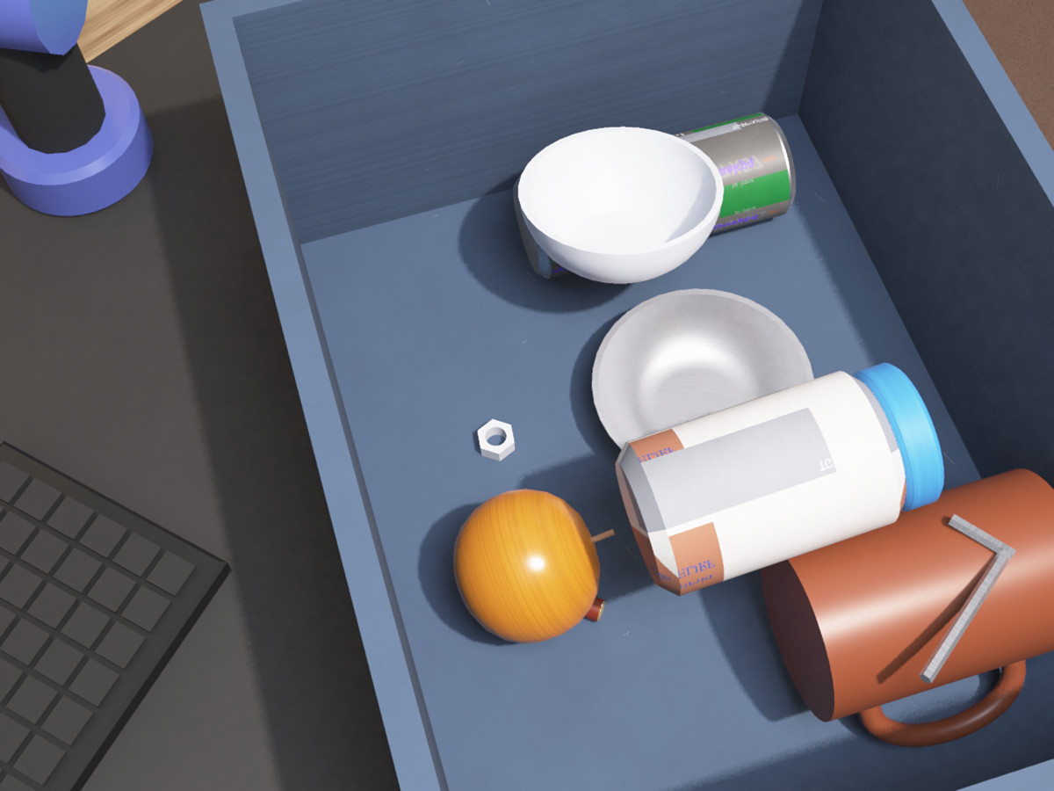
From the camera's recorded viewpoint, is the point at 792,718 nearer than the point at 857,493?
No

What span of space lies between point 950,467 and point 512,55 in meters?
0.28

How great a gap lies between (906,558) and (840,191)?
0.837ft

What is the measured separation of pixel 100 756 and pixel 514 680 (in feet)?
0.59

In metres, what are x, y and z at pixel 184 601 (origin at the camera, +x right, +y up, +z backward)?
(-0.153, -0.092, -0.626)

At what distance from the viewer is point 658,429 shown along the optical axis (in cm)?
66.8

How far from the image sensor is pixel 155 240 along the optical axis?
735 millimetres

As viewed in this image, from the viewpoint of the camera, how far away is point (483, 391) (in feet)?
2.25

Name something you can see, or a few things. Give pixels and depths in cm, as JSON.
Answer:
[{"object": "hex key", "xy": [973, 598], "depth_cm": 52.2}, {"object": "bowl", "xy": [620, 202], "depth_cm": 67.3}]

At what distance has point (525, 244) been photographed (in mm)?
712

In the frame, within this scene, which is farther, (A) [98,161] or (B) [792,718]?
(A) [98,161]

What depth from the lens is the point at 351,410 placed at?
0.68 m

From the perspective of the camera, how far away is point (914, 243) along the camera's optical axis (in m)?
0.66

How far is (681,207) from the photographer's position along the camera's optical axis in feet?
2.16

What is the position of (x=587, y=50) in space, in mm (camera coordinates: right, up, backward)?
(29, 163, -664)

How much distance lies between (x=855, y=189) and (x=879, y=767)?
28.6 centimetres

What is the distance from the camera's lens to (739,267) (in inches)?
28.11

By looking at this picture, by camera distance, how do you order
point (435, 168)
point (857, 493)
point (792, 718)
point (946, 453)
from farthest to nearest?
point (435, 168) > point (946, 453) > point (792, 718) > point (857, 493)
